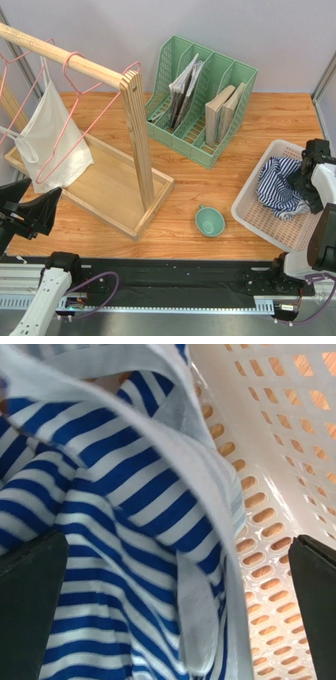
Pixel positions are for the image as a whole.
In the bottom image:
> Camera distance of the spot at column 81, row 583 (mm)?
121 millimetres
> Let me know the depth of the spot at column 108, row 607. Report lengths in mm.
123 millimetres
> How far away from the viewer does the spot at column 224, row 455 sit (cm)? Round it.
17 centimetres
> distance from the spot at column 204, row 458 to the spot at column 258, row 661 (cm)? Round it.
16 centimetres
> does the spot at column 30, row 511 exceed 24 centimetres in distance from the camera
no
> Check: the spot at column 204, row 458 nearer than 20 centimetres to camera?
yes
